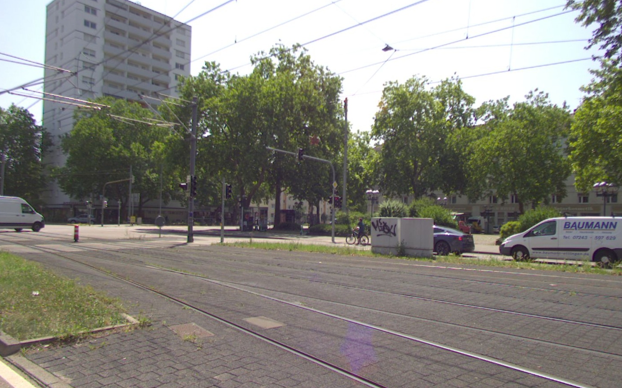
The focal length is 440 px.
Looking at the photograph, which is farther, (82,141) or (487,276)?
(82,141)

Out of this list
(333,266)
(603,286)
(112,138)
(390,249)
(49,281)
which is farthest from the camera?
(112,138)

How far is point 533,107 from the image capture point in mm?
58201

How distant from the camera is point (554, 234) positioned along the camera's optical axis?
1771 centimetres

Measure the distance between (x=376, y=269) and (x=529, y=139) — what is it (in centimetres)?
4960

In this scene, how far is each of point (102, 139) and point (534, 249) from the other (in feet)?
223

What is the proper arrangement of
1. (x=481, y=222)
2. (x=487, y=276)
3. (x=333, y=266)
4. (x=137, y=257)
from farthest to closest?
1. (x=481, y=222)
2. (x=137, y=257)
3. (x=333, y=266)
4. (x=487, y=276)

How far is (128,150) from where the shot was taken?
71.8 meters

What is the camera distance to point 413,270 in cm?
1219

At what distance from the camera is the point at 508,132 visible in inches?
2017

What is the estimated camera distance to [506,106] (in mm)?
61594

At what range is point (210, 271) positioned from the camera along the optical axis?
11.1 meters

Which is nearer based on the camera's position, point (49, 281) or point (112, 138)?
point (49, 281)

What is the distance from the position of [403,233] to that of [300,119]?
28.1 meters

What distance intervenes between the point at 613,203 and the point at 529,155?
21.1m

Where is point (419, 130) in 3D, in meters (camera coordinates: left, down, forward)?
(-16.58, -9.46, 68.40)

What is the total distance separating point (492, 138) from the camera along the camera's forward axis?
54645mm

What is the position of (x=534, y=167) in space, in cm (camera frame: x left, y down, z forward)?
(-2562, -299, 5100)

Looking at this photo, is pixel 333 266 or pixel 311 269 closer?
pixel 311 269

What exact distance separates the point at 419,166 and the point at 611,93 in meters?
47.7

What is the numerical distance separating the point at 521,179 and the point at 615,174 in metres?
14.4

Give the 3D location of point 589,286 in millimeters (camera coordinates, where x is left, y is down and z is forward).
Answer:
(-6074, 1972, 9663)

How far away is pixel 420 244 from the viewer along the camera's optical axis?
1595 centimetres
